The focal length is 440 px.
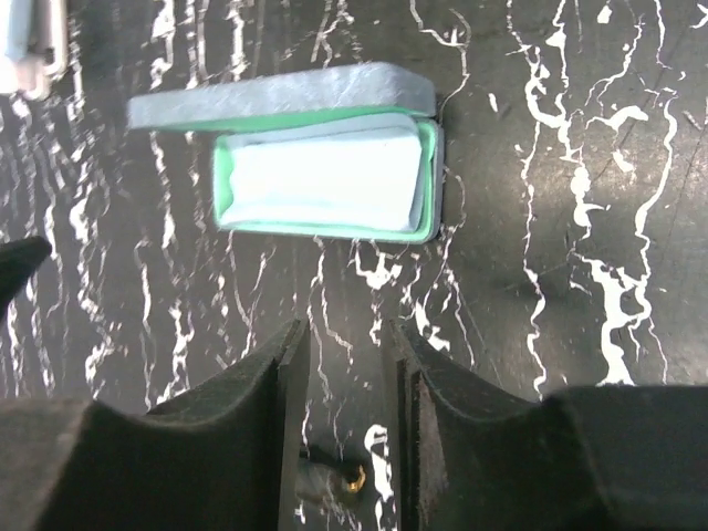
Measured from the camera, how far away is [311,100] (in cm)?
18.3

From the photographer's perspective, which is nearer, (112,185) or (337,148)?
(337,148)

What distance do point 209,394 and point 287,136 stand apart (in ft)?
0.707

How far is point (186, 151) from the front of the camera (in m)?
0.337

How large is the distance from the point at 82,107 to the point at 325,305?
0.302 metres

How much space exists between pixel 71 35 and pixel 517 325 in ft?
1.457

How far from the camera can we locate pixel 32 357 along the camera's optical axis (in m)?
0.494

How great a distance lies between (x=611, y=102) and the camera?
0.204 metres

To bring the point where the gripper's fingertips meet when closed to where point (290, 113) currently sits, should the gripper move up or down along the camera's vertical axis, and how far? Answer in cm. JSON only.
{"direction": "up", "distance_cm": 8.5}

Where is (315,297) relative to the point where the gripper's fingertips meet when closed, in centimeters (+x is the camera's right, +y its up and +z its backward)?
(-1.8, -0.2, -14.8)

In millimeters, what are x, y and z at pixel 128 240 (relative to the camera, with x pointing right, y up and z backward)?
(-201, 26, -384)

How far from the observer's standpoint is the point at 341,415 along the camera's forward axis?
0.982ft

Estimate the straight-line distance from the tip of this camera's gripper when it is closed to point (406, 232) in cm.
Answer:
10.8

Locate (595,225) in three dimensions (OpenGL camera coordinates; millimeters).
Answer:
(119, 22, -213)

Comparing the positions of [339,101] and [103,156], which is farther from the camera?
[103,156]

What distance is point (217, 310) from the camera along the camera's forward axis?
0.343m

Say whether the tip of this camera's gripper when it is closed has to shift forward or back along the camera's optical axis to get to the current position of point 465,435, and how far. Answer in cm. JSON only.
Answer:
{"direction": "back", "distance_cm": 8.2}

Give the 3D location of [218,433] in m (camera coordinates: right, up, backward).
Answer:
(-0.021, -0.025, -0.067)

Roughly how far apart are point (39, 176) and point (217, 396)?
479 millimetres

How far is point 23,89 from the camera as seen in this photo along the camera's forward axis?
0.393m

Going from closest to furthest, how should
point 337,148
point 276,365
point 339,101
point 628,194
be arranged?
point 276,365 < point 339,101 < point 628,194 < point 337,148

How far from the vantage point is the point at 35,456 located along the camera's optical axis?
0.034 m

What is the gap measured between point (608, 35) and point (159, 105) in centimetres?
22.4

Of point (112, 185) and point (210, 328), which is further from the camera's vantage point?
point (112, 185)

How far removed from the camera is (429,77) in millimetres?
242

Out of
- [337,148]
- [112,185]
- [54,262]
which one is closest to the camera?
[337,148]

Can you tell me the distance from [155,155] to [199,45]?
94mm
